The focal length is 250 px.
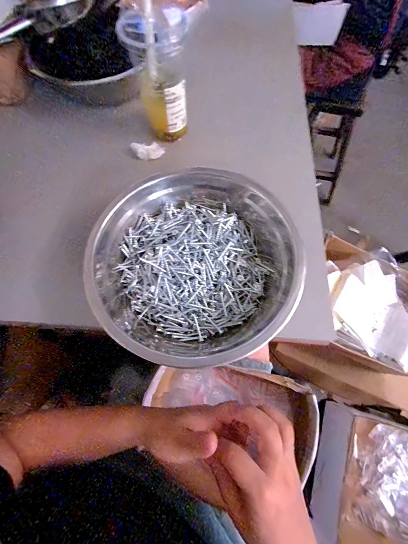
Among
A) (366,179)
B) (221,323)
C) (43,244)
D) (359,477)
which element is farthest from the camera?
(366,179)

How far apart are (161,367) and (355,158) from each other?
1154 millimetres

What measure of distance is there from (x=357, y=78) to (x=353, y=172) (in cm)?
35.5

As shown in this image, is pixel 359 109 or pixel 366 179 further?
pixel 366 179

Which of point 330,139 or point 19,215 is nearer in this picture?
point 19,215

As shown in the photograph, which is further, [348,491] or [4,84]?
[348,491]

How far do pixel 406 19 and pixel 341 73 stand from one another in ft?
0.594

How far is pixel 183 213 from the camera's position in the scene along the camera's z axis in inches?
14.18

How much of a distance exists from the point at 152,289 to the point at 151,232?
0.083m

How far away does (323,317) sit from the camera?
617mm

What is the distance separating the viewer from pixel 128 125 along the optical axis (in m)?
0.521

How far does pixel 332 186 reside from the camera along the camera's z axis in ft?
3.992

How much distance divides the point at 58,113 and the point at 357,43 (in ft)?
2.999

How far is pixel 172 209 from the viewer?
0.354 m

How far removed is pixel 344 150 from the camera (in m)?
1.072

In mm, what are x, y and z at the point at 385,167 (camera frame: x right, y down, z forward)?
(720, -413, 996)

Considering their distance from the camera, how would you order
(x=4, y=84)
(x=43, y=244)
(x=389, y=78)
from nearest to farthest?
(x=4, y=84) → (x=43, y=244) → (x=389, y=78)

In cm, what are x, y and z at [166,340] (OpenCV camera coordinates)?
(-4.5, 8.2, 30.2)

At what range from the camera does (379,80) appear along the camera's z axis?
2.754ft

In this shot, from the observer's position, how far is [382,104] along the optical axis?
0.878 m

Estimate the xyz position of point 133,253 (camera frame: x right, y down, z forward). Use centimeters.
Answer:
(-9.5, -2.4, 33.6)

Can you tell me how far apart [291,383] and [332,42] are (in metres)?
0.971

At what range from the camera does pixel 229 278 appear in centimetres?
32.8
